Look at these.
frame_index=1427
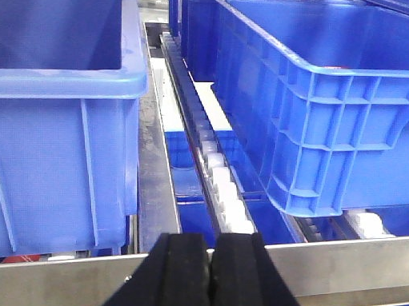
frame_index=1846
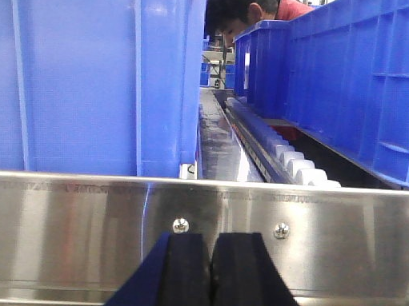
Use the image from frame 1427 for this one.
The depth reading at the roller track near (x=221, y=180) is 47 cm.
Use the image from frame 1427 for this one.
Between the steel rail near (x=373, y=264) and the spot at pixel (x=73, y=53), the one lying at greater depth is the spot at pixel (x=73, y=53).
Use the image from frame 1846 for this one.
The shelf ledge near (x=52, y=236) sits 22 cm from the camera.
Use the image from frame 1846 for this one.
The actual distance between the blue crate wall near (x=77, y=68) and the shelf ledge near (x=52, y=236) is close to 10 cm.
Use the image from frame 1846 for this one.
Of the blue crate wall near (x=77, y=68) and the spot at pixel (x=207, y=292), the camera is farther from the blue crate wall near (x=77, y=68).
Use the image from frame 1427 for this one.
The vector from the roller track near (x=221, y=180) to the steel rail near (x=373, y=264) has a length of 18 cm.
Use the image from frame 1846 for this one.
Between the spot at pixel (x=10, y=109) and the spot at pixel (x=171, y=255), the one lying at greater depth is the spot at pixel (x=10, y=109).
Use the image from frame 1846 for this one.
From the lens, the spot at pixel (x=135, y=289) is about 9 cm away.
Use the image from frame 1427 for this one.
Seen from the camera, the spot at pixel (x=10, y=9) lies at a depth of 62 cm.
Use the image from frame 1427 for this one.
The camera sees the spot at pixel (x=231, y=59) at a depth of 59 cm.
